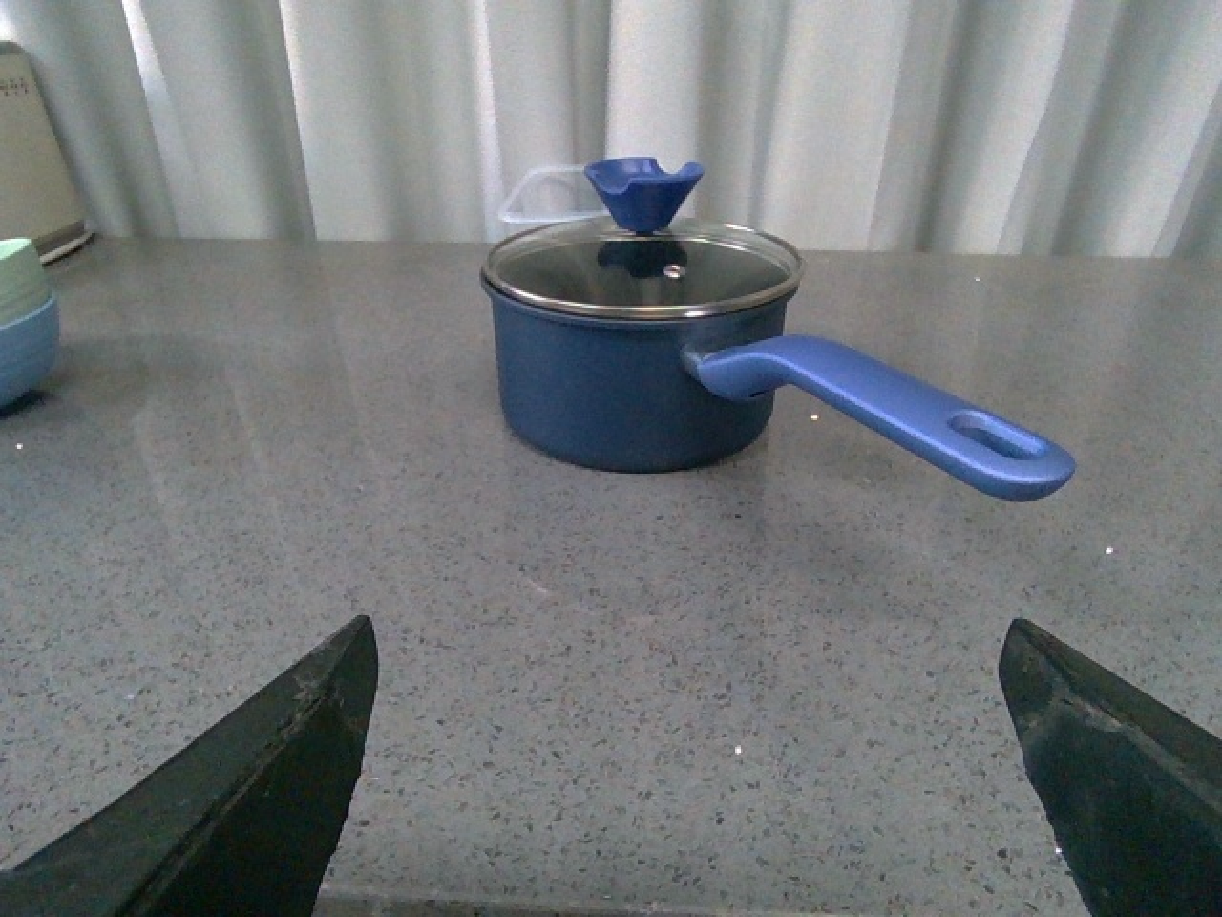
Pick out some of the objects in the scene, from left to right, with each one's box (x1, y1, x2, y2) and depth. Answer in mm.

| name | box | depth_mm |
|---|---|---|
| blue bowl | [0, 294, 59, 407] | 436 |
| beige board | [0, 42, 88, 260] | 735 |
| green bowl | [0, 239, 52, 327] | 431 |
| blue saucepan | [481, 159, 1075, 501] | 350 |
| clear plastic container | [498, 164, 607, 225] | 752 |

